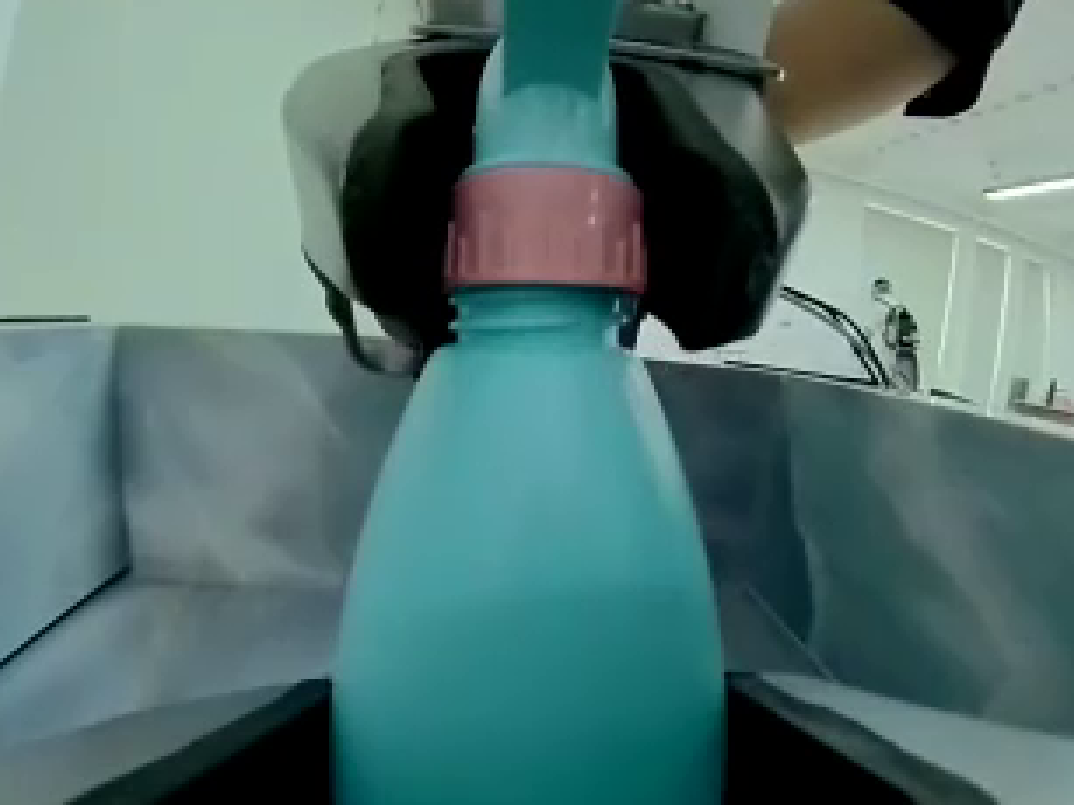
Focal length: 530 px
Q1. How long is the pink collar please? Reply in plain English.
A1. Looks like 0.026 meters.

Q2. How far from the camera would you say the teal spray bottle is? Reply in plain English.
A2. About 0.061 meters from the camera.

